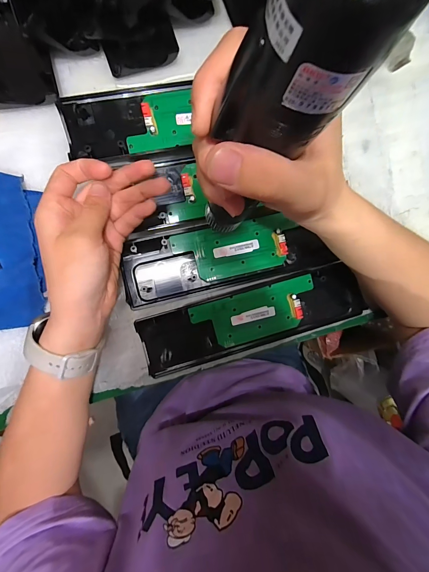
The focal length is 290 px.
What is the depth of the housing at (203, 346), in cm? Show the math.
Opposite edges: (145, 352), (358, 289)
Physical size ~ 24.1 cm
Size in pixels = sqrt((358 - 145)**2 + (352 - 289)**2) = 222 px
Depth = focal length * physical size / size in pixels = 290 * 24.1 / 222 = 31.5 cm
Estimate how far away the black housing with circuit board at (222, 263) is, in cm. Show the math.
Opposite edges: (124, 284), (315, 238)
Physical size ~ 20.7 cm
Size in pixels = sqrt((315 - 124)**2 + (284 - 238)**2) = 196 px
Depth = focal length * physical size / size in pixels = 290 * 20.7 / 196 = 30.6 cm
